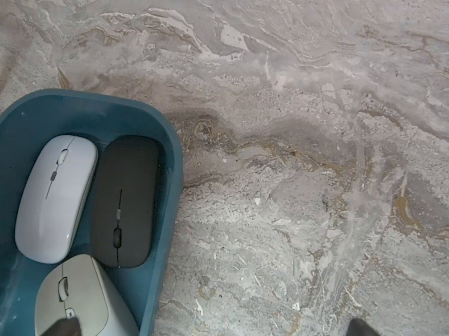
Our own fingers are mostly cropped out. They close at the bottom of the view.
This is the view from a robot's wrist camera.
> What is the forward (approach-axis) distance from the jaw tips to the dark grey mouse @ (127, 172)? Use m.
0.168
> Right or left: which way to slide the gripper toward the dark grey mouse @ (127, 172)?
left
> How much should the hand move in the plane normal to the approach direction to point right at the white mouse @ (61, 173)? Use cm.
left by 13.9, down by 4.0
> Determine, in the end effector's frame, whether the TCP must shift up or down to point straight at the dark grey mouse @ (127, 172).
down
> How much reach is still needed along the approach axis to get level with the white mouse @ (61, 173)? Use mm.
174
